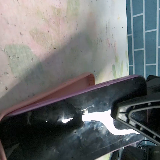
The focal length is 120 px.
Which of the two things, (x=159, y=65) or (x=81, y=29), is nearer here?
(x=81, y=29)

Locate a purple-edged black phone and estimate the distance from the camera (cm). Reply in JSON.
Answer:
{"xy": [59, 135], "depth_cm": 10.6}

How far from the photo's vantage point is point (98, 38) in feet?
0.87

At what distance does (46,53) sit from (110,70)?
231 mm

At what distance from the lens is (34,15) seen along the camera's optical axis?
12.0 centimetres

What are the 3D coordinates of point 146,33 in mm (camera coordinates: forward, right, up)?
(546, 251, 167)

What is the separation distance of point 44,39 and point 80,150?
0.361ft

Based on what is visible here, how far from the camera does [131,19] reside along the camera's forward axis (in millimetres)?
548

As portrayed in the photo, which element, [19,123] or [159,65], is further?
[159,65]

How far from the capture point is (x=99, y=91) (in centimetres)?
12.2

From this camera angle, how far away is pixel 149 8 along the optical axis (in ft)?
1.69

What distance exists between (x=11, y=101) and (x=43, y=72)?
45 mm

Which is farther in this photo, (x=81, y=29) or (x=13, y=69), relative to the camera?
(x=81, y=29)

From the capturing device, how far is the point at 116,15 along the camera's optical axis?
0.38m

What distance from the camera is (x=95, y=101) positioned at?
0.395 feet

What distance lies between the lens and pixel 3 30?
91mm

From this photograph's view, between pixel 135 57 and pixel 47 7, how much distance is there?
530mm

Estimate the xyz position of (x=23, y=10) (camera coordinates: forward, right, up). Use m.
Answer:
(0.108, -0.052, 0.059)
